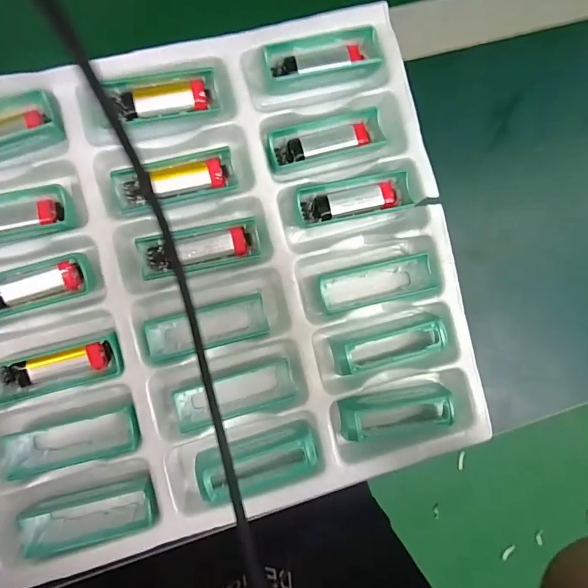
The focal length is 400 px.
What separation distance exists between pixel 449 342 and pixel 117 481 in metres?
0.252

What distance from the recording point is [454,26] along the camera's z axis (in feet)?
1.005

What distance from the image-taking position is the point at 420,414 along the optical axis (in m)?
0.311

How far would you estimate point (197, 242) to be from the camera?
26.1 centimetres

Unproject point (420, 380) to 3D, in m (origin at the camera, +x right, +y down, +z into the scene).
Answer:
(0.094, 0.064, 0.308)

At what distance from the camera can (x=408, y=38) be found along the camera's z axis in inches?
12.24

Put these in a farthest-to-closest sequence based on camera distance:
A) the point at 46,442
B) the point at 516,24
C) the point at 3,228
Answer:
the point at 516,24
the point at 46,442
the point at 3,228

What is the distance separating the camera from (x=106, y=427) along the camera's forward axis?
0.890 ft

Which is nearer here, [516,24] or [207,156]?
[207,156]

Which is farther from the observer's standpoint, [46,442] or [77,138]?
[46,442]

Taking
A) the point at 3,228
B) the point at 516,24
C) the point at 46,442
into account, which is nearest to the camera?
the point at 3,228

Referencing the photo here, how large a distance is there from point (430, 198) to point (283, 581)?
274 millimetres

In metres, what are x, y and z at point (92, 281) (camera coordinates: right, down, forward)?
(-0.132, -0.009, 0.254)

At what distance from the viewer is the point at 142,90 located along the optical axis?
25.3 cm

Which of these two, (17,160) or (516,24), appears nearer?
(17,160)

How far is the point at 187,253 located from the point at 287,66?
14.9 centimetres

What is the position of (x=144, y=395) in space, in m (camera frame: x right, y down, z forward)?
(-0.098, 0.066, 0.258)

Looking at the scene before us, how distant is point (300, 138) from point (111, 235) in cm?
14.4

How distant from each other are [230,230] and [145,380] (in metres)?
0.113

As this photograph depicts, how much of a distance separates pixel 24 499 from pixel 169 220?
209 mm

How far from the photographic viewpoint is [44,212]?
246 mm

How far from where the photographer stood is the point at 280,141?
272 millimetres

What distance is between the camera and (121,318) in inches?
9.99
